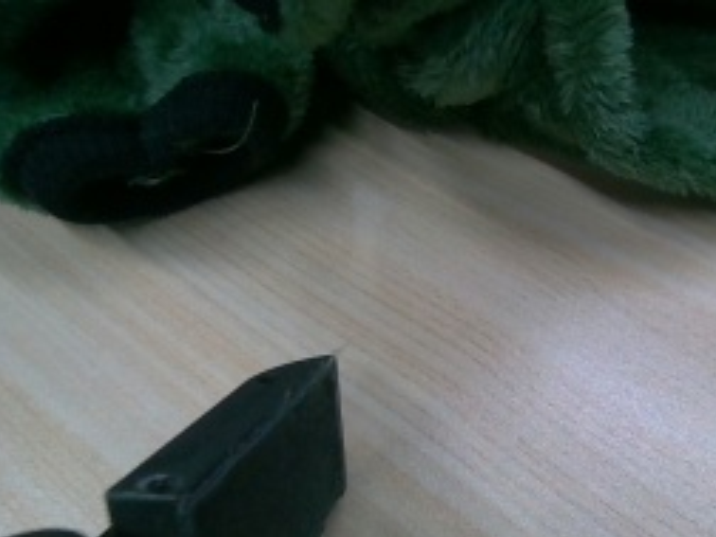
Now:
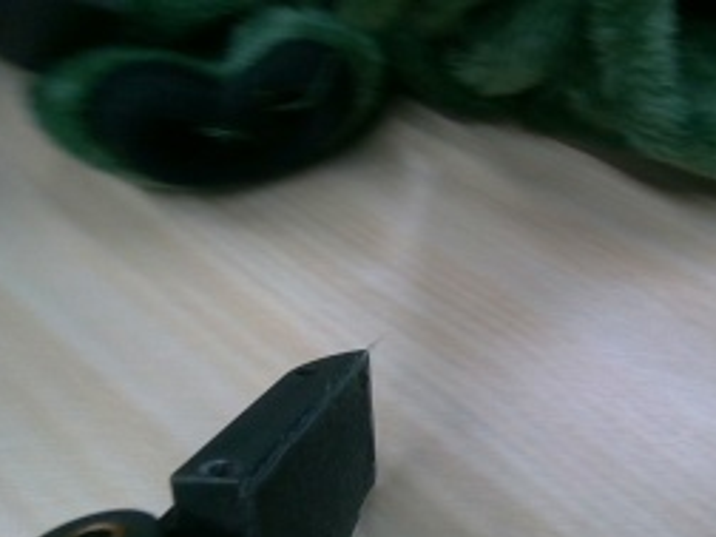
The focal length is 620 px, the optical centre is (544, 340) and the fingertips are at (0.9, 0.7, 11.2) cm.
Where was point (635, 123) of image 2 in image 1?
[594, 139]
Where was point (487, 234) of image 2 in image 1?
[440, 243]
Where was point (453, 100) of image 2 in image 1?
[405, 110]
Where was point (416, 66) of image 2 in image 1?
[365, 78]
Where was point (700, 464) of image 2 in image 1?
[662, 479]
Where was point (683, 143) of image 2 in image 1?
[643, 160]
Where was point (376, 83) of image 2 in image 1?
[311, 105]
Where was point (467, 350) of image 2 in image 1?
[417, 362]
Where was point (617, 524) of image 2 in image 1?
out of view
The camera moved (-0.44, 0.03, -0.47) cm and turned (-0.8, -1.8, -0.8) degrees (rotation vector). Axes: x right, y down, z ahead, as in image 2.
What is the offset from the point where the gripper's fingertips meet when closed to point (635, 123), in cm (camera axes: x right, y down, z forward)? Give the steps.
Same point in image 1: (594, 139)
Lens distortion: small
With the camera's turn undone = (594, 139) rotated by (0.8, 1.8, 0.8) degrees = (617, 130)
Shift in x = 617 - 635 = -18 px
Pixels from centre = 617 - 544 = 73 px
Depth = (focal length * move right - pixels from centre * move ahead) / shift = (620 * (-0.44) - 73 * (-0.47)) / (-18) = (-272.8 - (-34.31)) / (-18) = -238.49 / (-18) = 13.2 cm
Right of the camera = (x - centre x) * depth / focal length = (635 - 544) * 13.2 / 620 = 1.9 cm
Down from the camera = (y - centre y) * depth / focal length = (123 - 340) * 13.2 / 620 = -4.6 cm
From the fingertips = (right, down, depth) - fingertips = (1.9, -4.6, 13.2) - (0.9, 0.7, 11.2) = (1.0, -5.3, 2.0) cm
Would closing now pinch that exact spot? no
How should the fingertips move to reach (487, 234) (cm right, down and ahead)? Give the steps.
Same point in image 1: (440, 243)
Lens distortion: small
With the camera's turn undone = (440, 243) rotated by (0.8, 1.8, 0.8) degrees = (461, 233)
Shift in x = 461 - 487 = -26 px
Pixels from centre = 461 - 544 = -83 px
Depth = (focal length * move right - pixels from centre * move ahead) / shift = (620 * (-0.44) - (-83) * (-0.47)) / (-26) = (-272.8 - 39.01) / (-26) = -311.81 / (-26) = 12.0 cm
Right of the camera = (x - centre x) * depth / focal length = (487 - 544) * 12.0 / 620 = -1.1 cm
Down from the camera = (y - centre y) * depth / focal length = (234 - 340) * 12.0 / 620 = -2.1 cm
From the fingertips = (right, down, depth) - fingertips = (-1.1, -2.1, 12.0) - (0.9, 0.7, 11.2) = (-2.0, -2.8, 0.8) cm
Would closing now pinch that exact spot? no
